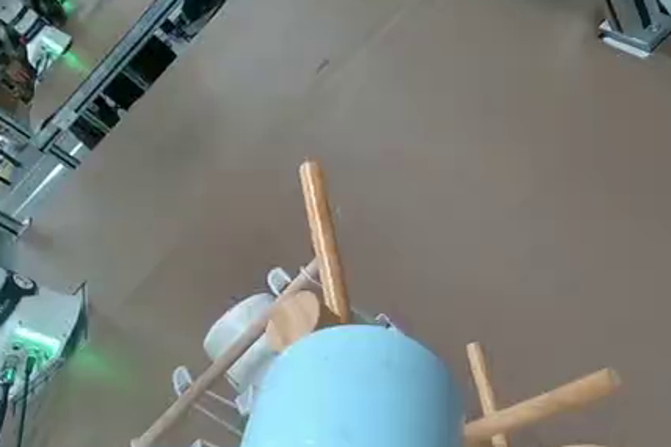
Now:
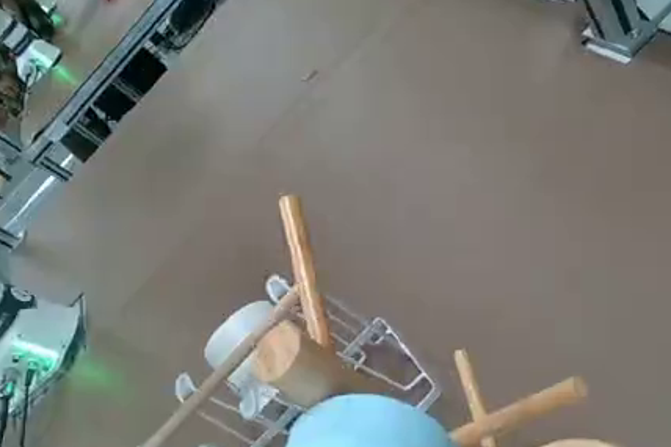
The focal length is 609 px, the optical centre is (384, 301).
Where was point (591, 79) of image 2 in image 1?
[608, 74]
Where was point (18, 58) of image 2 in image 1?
[28, 44]
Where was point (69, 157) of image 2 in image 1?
[78, 145]
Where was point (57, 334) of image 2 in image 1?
[58, 322]
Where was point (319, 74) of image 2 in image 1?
[329, 65]
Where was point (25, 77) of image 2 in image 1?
[36, 64]
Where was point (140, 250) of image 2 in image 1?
[144, 239]
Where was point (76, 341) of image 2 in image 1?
[77, 329]
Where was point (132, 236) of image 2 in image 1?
[137, 224]
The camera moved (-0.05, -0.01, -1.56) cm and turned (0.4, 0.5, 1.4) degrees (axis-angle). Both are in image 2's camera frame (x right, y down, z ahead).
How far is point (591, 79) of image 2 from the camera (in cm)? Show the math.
Same point in image 1: (608, 74)
Lens distortion: small
Without the rotation = (608, 74) rotated by (-0.4, -0.5, -1.4) degrees = (596, 74)
Shift in x = 596 - 591 = 5 px, too small to triangulate
Depth by eye ≈ 69.4 cm
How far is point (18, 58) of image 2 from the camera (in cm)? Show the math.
Same point in image 1: (28, 44)
Lens distortion: small
Without the rotation = (28, 44) rotated by (-0.4, -0.5, -1.4) degrees = (16, 57)
Shift in x = 16 - 18 = -2 px, too small to triangulate
Depth by eye ≈ 268.1 cm
